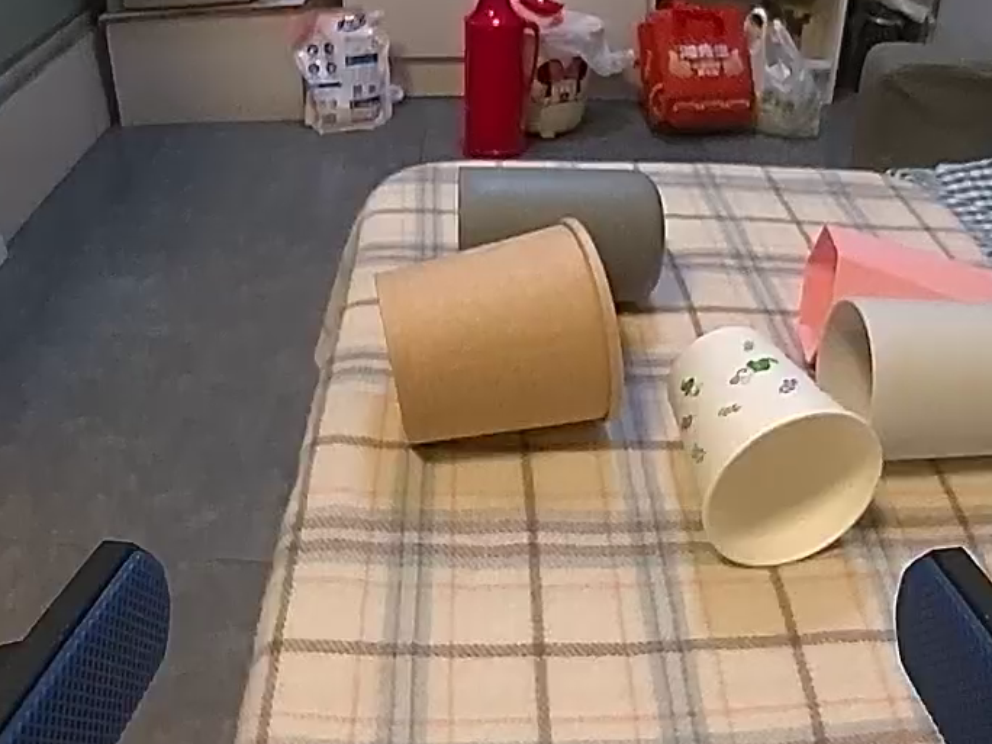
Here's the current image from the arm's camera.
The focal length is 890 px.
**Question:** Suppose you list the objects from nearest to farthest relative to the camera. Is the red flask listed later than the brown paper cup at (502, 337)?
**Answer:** yes

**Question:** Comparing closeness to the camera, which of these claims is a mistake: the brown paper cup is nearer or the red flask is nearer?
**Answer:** the red flask is nearer

